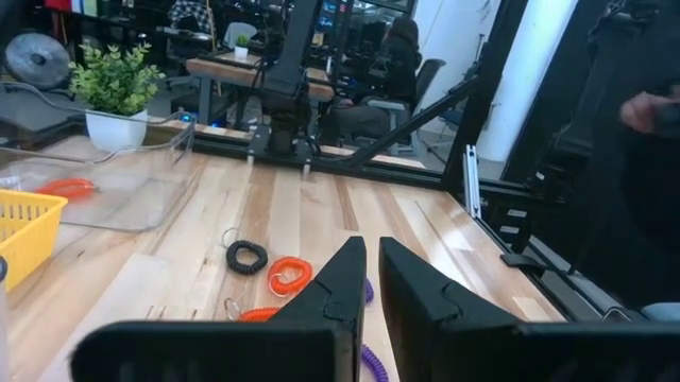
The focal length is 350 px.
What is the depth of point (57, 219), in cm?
31.4
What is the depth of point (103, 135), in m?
0.545
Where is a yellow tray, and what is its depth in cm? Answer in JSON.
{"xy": [29, 210], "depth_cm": 31.4}
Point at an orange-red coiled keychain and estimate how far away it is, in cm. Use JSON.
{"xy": [282, 288], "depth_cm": 35.1}
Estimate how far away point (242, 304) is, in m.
0.323
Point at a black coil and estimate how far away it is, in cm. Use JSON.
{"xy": [244, 270], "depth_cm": 36.2}
